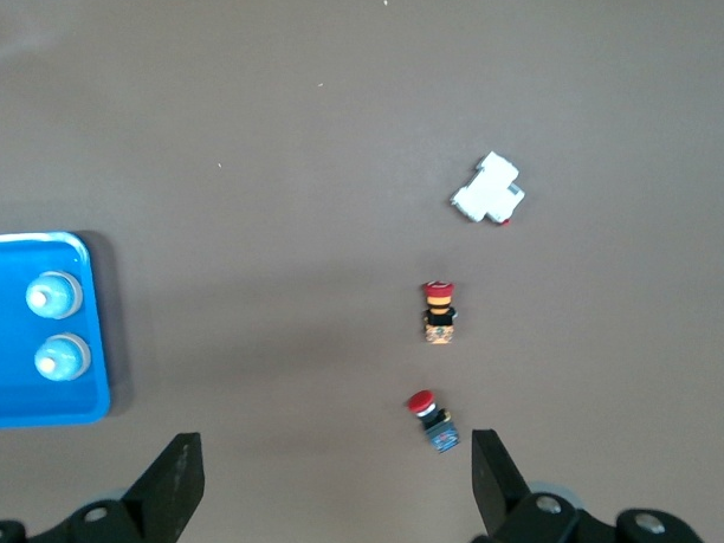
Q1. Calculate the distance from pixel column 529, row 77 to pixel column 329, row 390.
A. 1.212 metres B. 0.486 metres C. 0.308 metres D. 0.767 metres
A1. B

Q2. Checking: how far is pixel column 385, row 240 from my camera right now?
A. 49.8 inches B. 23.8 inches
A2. B

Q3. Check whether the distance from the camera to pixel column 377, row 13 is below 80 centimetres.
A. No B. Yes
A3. B

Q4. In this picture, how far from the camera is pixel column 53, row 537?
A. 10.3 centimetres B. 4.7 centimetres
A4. A

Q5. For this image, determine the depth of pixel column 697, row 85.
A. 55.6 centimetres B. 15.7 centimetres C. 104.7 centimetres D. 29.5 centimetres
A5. A

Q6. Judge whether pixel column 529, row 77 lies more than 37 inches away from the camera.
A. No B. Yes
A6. A

